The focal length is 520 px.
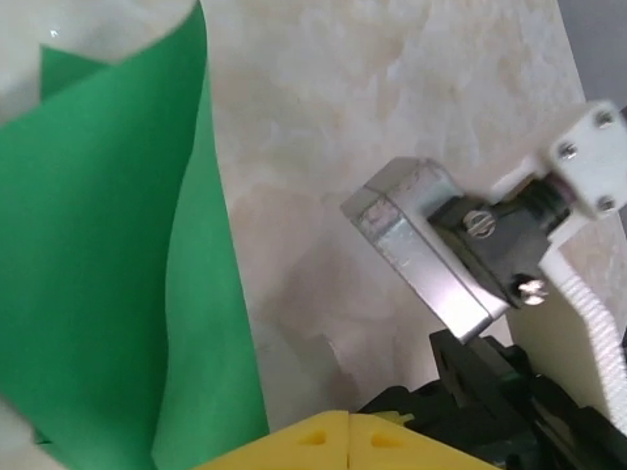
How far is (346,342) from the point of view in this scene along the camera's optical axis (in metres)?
0.186

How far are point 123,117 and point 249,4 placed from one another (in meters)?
0.071

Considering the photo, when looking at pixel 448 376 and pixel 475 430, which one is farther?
pixel 448 376

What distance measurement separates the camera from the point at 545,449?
11.0 cm

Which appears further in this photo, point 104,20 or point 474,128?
point 474,128

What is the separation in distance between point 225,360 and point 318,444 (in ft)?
0.210

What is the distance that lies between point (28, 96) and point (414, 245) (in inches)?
3.80

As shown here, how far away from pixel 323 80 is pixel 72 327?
0.422 feet

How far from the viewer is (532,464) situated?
108 millimetres

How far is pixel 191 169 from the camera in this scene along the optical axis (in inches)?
5.62

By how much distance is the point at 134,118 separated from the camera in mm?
139

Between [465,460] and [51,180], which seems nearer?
[465,460]

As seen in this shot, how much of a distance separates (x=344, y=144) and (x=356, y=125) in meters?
0.013

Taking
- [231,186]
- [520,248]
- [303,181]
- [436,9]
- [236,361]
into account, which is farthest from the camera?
[436,9]

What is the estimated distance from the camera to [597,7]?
50.4 cm

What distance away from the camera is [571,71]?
437mm

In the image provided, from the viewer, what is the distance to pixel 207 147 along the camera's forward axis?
0.491ft

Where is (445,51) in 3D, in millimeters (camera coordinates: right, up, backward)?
(72, 99, -277)

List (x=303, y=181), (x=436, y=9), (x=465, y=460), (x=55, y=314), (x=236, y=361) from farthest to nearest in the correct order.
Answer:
(x=436, y=9) → (x=303, y=181) → (x=236, y=361) → (x=55, y=314) → (x=465, y=460)

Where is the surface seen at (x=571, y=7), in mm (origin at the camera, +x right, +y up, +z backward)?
(263, 233, -514)

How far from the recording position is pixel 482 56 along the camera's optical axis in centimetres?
31.0

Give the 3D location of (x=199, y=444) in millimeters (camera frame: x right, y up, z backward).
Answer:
(-29, -54, -132)
